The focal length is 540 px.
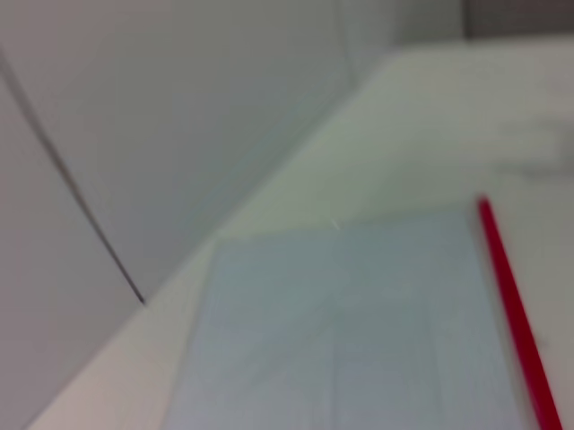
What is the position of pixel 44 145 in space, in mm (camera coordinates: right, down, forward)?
(-157, -48, 365)

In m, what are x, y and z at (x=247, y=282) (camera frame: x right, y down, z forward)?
(-0.026, 0.052, 0.430)

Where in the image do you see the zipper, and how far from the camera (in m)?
(516, 313), 0.334 m

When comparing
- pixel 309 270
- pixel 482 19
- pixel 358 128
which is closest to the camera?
pixel 309 270

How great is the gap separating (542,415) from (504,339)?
5.3 centimetres

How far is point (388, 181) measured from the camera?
495 mm

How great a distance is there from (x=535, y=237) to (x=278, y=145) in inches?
11.15

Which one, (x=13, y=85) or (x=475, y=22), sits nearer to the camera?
(x=13, y=85)

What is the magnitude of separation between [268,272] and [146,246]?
103mm

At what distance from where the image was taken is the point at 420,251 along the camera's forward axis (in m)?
0.405

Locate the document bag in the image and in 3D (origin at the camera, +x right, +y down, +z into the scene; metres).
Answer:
(341,323), at (0.040, 0.071, 0.365)

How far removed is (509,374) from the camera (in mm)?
301

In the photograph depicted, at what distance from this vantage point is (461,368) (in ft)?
1.024

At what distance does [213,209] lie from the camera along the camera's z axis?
508 millimetres

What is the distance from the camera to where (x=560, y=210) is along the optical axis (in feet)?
1.320

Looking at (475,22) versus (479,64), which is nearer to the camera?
(479,64)

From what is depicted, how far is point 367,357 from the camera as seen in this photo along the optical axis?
337 millimetres

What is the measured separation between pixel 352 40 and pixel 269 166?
0.221 meters

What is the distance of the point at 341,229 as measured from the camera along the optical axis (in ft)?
1.487
